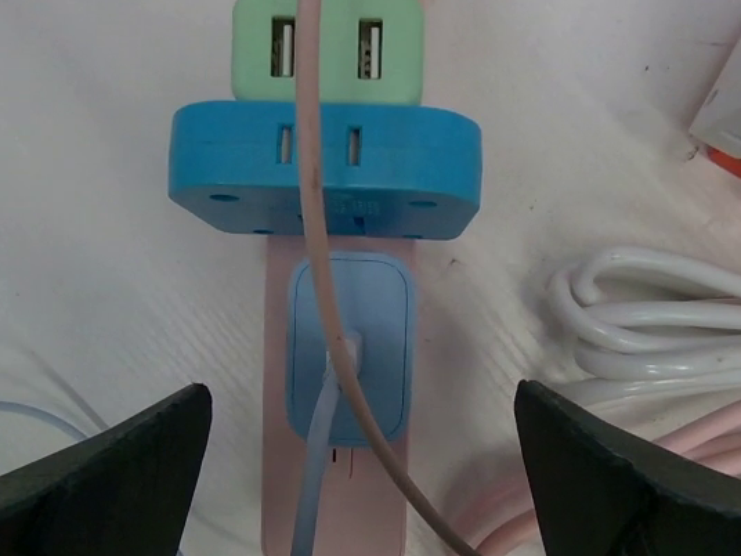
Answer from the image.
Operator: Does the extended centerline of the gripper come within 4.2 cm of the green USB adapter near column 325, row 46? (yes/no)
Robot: No.
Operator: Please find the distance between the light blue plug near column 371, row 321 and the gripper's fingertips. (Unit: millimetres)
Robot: 37
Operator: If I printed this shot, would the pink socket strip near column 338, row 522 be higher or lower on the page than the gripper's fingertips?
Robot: Lower.
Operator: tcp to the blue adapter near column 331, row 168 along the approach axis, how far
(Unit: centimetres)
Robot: 0.5
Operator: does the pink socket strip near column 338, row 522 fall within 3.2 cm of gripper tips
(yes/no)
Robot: No.
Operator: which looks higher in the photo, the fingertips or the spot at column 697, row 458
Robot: The fingertips.
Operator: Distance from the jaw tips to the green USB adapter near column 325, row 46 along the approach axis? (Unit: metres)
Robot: 0.031
